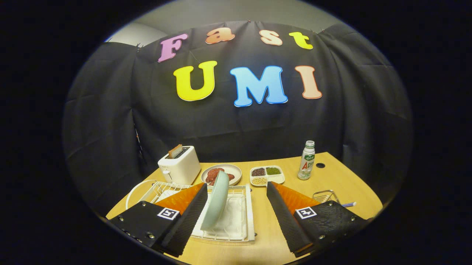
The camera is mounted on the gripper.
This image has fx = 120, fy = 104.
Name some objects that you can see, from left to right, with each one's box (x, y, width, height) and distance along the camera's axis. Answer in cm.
- white dish rack: [133, 180, 122, 63]; 26.4 cm
- white toaster: [158, 146, 43, 39]; 44.8 cm
- bread slice: [169, 144, 14, 15]; 49.0 cm
- yellow letter: [173, 61, 44, 40]; 70.5 cm
- white divided plate: [201, 164, 41, 25]; 59.6 cm
- blue letter: [230, 66, 58, 41]; 70.5 cm
- white divided plate: [250, 165, 35, 21]; 47.4 cm
- white green bottle: [298, 140, 17, 40]; 41.5 cm
- metal wire rack: [312, 190, 28, 14]; 31.2 cm

